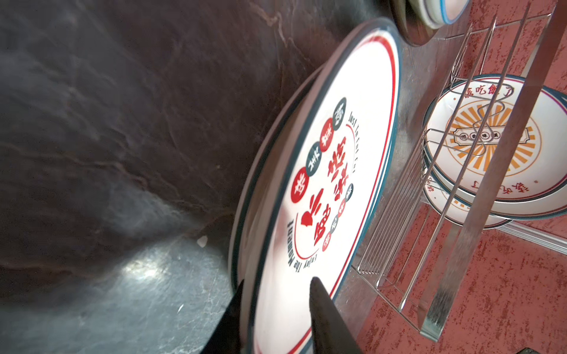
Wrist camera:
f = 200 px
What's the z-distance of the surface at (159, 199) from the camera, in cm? About 8.2 cm.
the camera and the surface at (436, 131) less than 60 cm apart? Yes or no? yes
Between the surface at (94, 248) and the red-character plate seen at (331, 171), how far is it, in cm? I'd say 13.4 cm.
